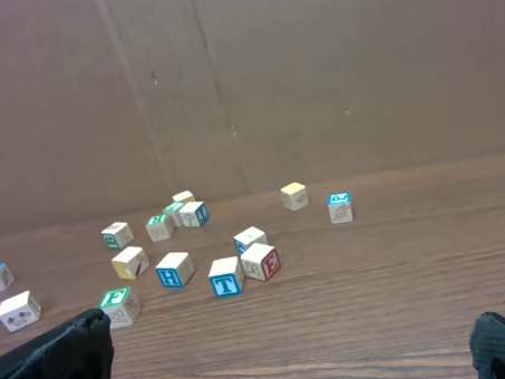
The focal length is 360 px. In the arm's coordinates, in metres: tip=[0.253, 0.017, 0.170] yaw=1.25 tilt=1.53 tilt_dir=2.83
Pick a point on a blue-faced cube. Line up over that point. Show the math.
Blue-faced cube: at (226, 280)
Going straight down, the gripper lands: below the picture
Gap right in the picture ≈ -0.117 m
Gap up in the picture ≈ 0.246 m
Picture right, in the arm's axes = (cos(yaw), sin(yaw)) = (cos(1.25), sin(1.25)) = (0.315, 0.949)
Picture up, in the arm's axes = (-sin(yaw), cos(yaw)) = (-0.949, 0.315)
Move = gap right × picture right + gap up × picture up = -0.117 × (0.315, 0.949) + 0.246 × (-0.949, 0.315) = (-0.270, -0.034) m
Goal = tip + move = (0.253, 0.017) + (-0.270, -0.034) = (-0.017, -0.017) m
Length of the move = √((-0.270)² + (-0.034)²) = 0.272 m
Lined up before the move (within 0.02 m)? 0.272 ≥ 0.02, so no
